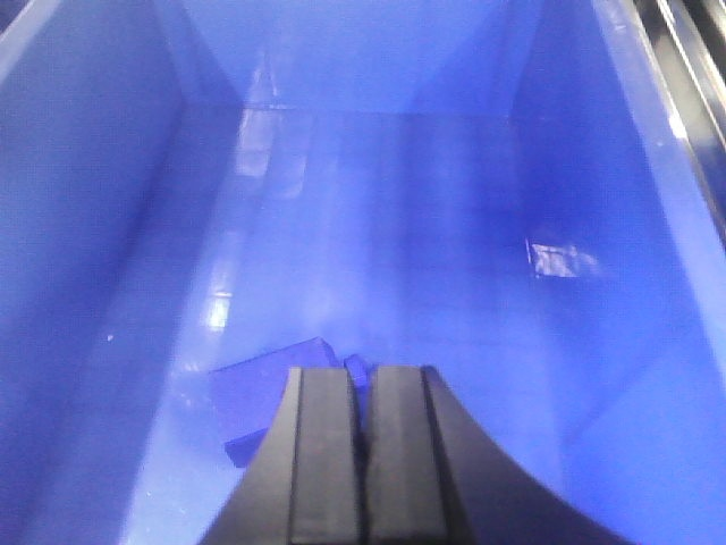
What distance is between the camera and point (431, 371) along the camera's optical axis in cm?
10.6

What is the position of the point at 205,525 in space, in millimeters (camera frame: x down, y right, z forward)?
(145, -83, 302)

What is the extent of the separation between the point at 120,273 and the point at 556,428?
319 mm

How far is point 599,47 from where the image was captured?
33.2 cm

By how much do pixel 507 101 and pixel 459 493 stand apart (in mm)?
483

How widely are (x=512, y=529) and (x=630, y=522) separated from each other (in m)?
0.236

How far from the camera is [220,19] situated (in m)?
0.472

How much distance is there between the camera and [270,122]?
530mm

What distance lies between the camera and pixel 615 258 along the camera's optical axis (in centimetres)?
29.2

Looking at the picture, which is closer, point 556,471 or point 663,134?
point 663,134

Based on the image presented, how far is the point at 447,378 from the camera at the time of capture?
367 mm

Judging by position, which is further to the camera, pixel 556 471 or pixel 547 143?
pixel 547 143

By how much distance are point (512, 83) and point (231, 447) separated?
0.380m

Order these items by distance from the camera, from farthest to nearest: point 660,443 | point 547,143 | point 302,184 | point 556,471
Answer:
point 302,184 → point 547,143 → point 556,471 → point 660,443

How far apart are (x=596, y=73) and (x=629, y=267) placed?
0.416 feet

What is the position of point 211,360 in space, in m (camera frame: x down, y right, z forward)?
(0.072, -0.101, 0.379)

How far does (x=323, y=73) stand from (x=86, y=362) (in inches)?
12.00

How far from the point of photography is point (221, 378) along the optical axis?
0.313 metres

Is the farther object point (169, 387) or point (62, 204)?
point (169, 387)

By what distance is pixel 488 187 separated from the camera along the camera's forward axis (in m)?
0.480

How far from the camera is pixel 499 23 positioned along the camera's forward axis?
458 millimetres

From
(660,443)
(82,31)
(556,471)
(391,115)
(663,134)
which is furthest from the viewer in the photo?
(391,115)

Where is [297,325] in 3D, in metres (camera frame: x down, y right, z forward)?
(0.050, -0.045, 0.394)
